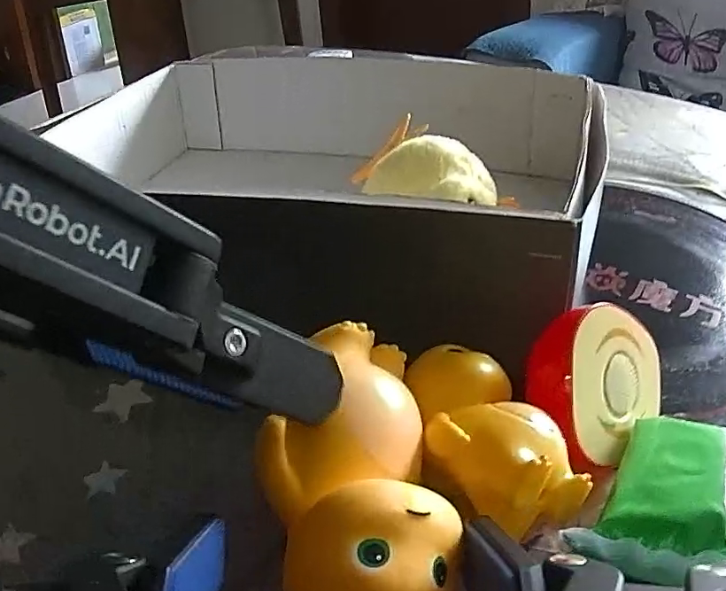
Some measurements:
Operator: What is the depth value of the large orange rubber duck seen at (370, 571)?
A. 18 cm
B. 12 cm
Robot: B
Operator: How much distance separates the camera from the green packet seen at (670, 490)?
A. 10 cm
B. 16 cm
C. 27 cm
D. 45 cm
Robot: B
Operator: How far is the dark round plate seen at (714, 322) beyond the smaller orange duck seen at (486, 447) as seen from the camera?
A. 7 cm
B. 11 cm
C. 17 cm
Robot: B
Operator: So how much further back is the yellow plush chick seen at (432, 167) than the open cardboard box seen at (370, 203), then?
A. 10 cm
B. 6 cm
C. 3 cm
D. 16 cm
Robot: B
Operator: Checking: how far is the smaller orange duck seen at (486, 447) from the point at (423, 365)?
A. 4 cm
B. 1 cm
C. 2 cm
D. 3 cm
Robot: A
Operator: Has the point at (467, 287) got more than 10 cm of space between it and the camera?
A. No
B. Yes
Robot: B
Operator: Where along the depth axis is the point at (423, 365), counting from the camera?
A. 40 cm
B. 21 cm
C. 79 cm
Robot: B
